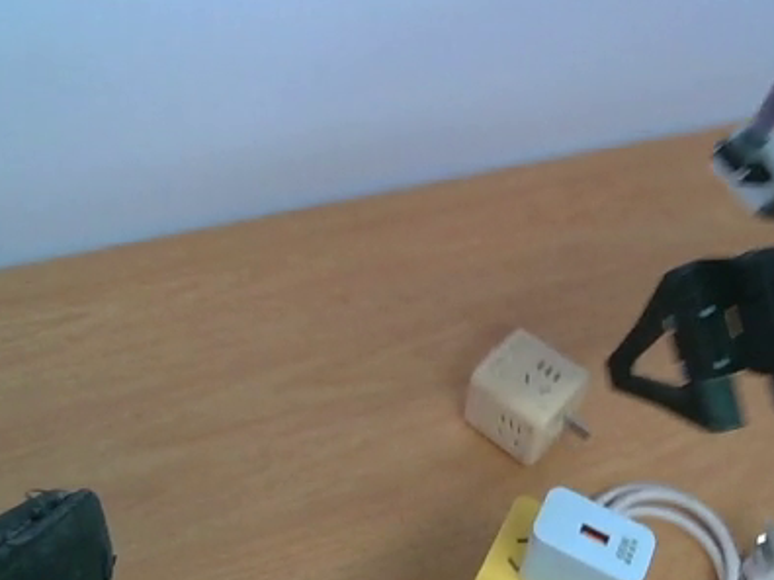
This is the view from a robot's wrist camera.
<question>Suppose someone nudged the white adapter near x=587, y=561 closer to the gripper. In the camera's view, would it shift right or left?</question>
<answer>left</answer>
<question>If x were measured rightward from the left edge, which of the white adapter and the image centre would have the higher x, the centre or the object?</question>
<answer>the object</answer>
